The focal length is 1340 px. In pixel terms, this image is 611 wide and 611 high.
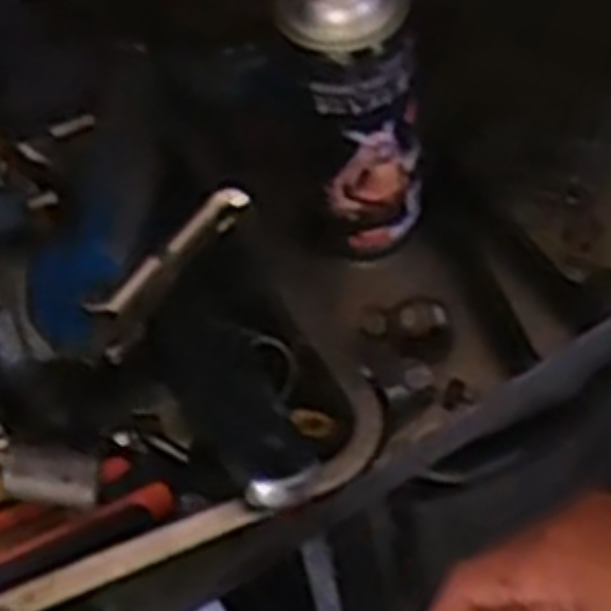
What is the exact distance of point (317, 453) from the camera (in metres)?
0.543

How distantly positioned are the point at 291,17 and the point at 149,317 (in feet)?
0.509

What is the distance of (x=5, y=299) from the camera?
548mm

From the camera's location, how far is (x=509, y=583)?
490mm

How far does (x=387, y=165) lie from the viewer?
2.216ft

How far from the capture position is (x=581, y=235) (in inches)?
28.28

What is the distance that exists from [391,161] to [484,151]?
0.286ft

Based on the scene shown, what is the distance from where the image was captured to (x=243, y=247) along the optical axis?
2.107 ft

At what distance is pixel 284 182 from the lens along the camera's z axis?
2.477 ft

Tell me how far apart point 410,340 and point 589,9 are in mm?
256

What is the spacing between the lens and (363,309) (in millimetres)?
712

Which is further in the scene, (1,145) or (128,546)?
(1,145)

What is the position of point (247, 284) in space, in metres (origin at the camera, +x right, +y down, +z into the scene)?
(-0.026, -0.009, 0.613)

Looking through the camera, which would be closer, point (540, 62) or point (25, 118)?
point (25, 118)

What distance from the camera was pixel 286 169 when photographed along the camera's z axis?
75.1 centimetres

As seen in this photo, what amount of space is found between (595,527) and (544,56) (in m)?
0.374

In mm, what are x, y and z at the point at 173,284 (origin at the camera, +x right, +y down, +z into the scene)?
(-56, -9, 580)

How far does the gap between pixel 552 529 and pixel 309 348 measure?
6.34 inches

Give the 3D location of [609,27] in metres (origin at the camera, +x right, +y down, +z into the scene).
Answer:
(0.179, -0.163, 0.791)

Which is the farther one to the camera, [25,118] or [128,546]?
[25,118]

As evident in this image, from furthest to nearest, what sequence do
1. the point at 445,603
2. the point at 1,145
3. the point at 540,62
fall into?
the point at 540,62
the point at 1,145
the point at 445,603

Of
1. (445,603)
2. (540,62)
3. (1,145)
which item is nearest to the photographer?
(445,603)

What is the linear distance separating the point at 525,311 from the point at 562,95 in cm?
13.1
